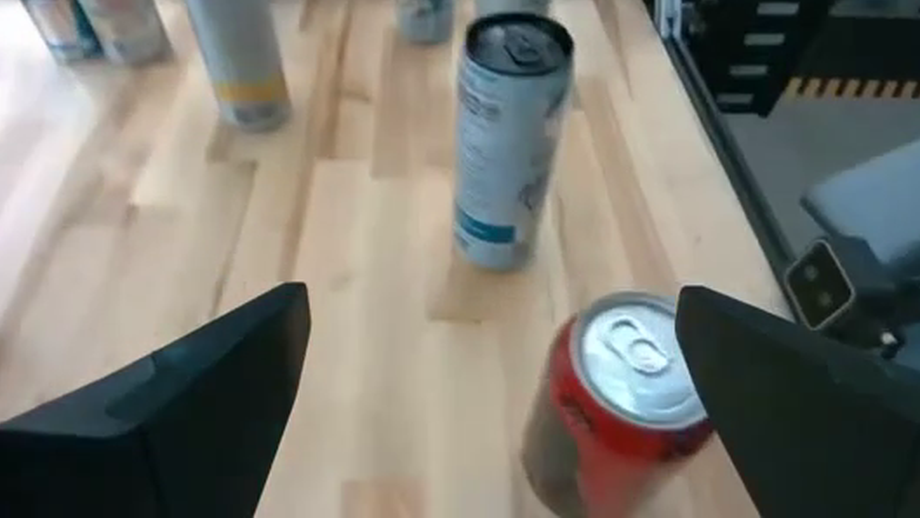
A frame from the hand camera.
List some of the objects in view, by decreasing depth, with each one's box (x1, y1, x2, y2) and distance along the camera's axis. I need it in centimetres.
- white slim can: [454, 12, 574, 269], 26.4 cm
- red soda can: [522, 292, 711, 518], 19.2 cm

